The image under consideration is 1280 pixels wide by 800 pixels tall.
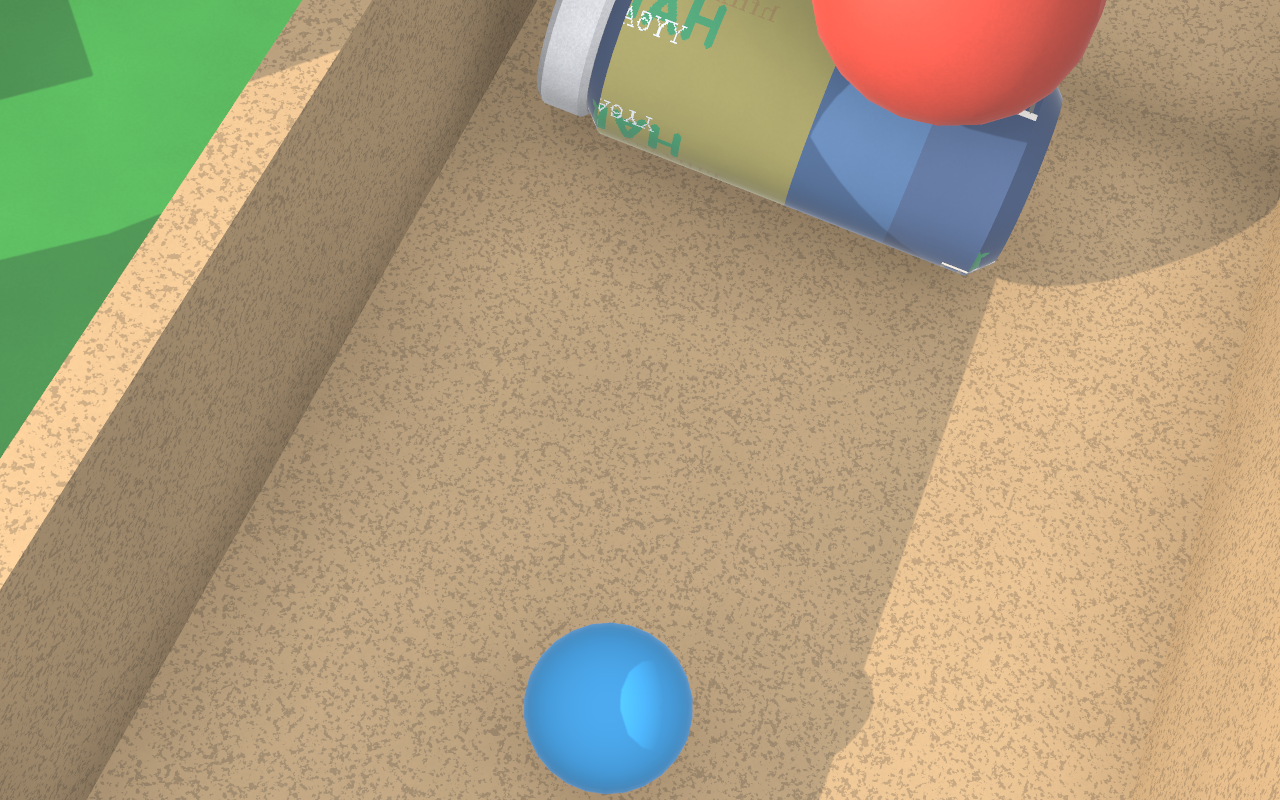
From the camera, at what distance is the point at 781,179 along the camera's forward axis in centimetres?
48.3

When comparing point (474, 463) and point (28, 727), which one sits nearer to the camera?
point (28, 727)

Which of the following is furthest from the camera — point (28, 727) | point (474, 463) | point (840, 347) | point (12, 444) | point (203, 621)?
point (840, 347)

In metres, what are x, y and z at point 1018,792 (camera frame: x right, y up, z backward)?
(0.094, -0.098, -0.439)

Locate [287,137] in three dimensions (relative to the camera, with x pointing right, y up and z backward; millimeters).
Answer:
(-73, 54, -366)

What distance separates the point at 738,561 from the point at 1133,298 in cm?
15.0

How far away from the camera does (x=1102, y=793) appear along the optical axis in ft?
1.45

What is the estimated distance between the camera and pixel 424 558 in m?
0.45

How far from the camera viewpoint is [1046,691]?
453 mm

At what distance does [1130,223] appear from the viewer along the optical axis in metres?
0.53

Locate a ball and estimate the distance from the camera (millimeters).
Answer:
[608,708], 396 millimeters

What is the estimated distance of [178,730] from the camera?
1.379 ft

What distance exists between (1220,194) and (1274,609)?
0.19m

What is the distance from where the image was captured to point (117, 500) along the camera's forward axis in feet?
1.15

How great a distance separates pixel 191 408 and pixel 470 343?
12.0 cm

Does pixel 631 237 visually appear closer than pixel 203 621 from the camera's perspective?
No

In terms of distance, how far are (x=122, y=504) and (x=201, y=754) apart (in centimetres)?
8.9

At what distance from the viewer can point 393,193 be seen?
46.6 centimetres
